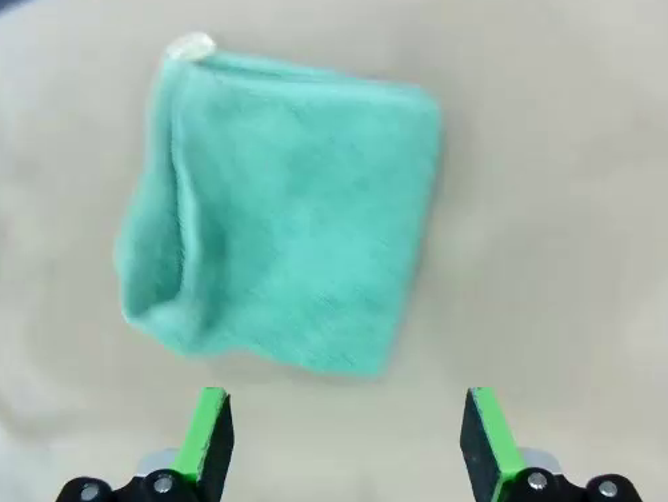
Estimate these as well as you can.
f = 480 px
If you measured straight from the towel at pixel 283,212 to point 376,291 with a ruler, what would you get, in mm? 71 mm.
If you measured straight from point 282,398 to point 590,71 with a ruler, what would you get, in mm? 295 mm.
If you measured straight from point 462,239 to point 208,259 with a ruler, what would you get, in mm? 150 mm.
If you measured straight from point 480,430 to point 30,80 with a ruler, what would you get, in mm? 390 mm.
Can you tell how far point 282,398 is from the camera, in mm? 312 mm.
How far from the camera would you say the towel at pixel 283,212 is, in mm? 280 mm.
